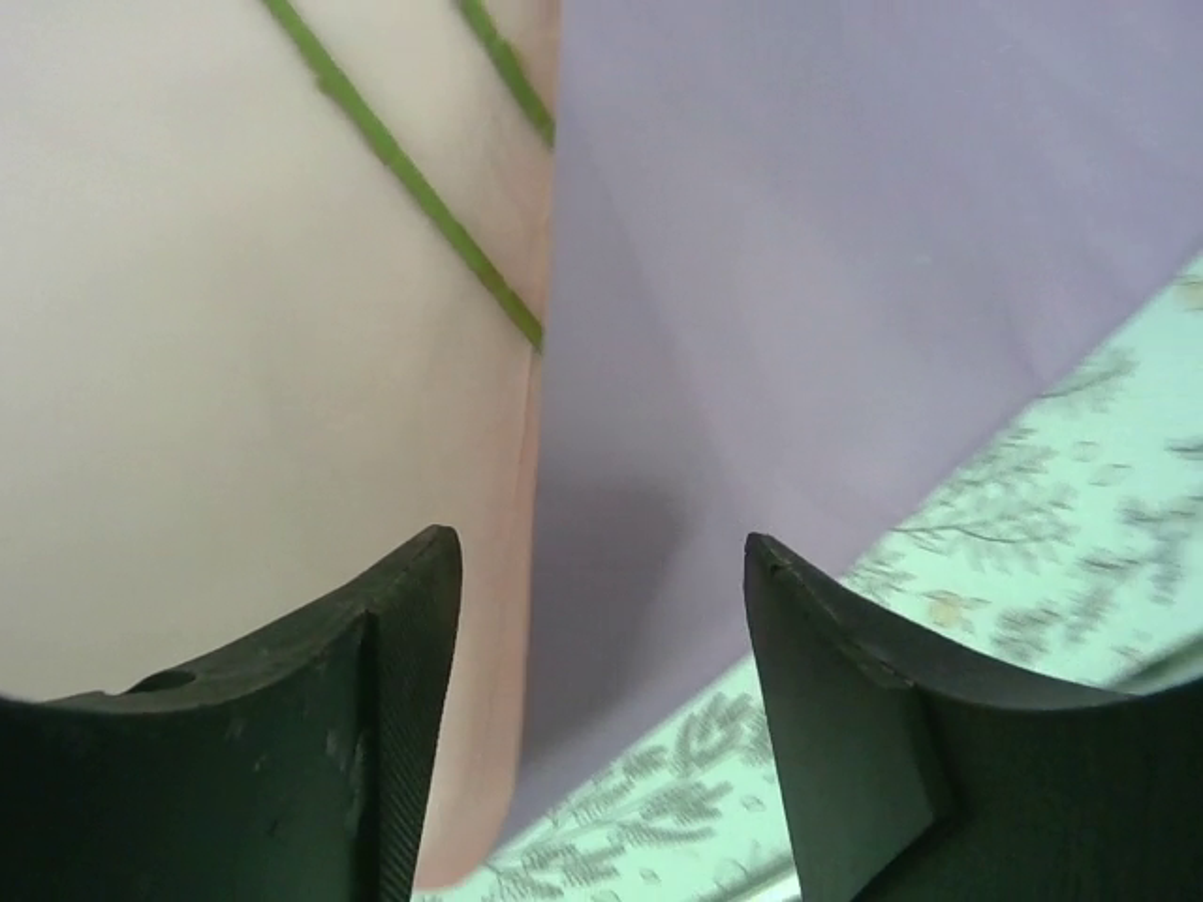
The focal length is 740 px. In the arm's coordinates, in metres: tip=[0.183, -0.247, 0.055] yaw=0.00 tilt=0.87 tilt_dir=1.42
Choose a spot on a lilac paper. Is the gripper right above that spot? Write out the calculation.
Lilac paper: pixel (854, 220)
Spot straight below the gripper: (573, 522)
Gap right in the picture ~ 0.075 m
Gap up in the picture ~ 0.080 m
Picture right, in the arm's axes = (cos(yaw), sin(yaw)) = (cos(0.00), sin(0.00)) = (1.000, 0.000)
Picture up, in the arm's axes = (-sin(yaw), cos(yaw)) = (0.000, 1.000)
Move = gap right * picture right + gap up * picture up = 0.075 * (1.000, 0.000) + 0.080 * (0.000, 1.000) = (0.075, 0.080) m
Goal = tip + move = (0.183, -0.247) + (0.075, 0.080) = (0.258, -0.167) m
Length of the move = sqrt(0.075**2 + 0.080**2) = 0.110 m
Lined up (within 0.02 m)? 0.110 >= 0.02, so no
